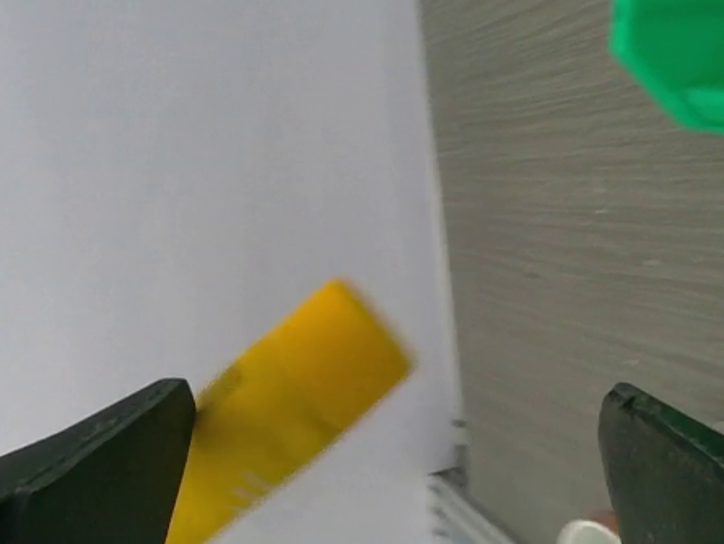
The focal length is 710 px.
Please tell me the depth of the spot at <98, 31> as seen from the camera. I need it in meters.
0.647 m
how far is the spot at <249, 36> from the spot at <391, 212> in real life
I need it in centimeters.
22.3 cm
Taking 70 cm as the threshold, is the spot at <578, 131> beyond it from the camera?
no
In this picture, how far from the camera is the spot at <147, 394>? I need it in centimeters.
13.5 cm
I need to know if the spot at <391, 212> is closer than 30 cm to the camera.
no
